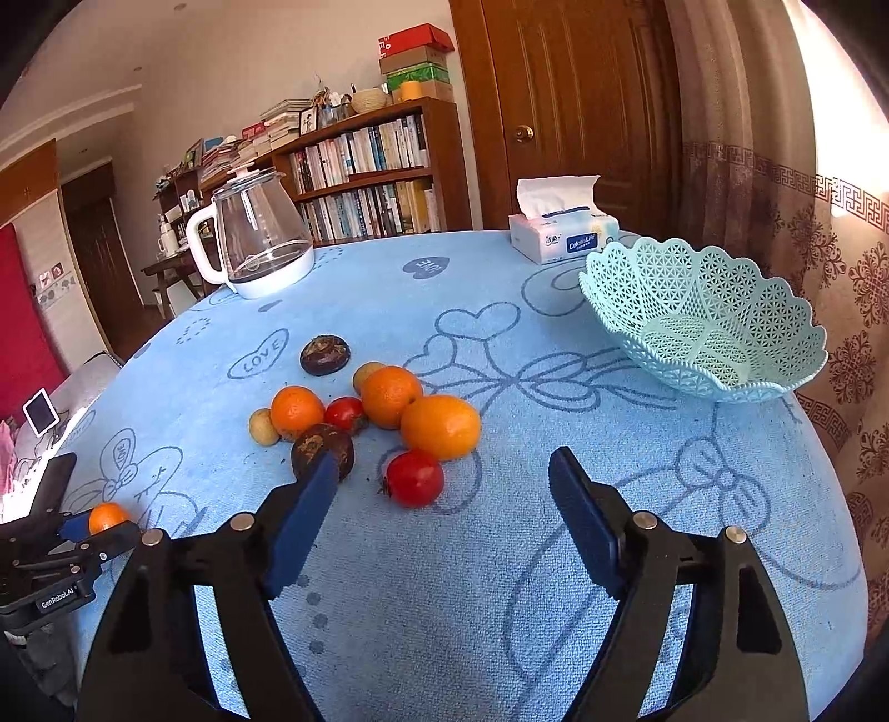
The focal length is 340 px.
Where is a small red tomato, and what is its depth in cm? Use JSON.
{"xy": [415, 477], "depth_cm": 15.9}
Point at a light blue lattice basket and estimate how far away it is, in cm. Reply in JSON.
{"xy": [720, 332], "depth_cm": 22.9}
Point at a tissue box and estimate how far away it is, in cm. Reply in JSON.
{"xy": [554, 236], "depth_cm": 37.2}
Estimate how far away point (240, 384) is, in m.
0.281
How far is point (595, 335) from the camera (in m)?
0.261
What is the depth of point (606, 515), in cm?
7.2
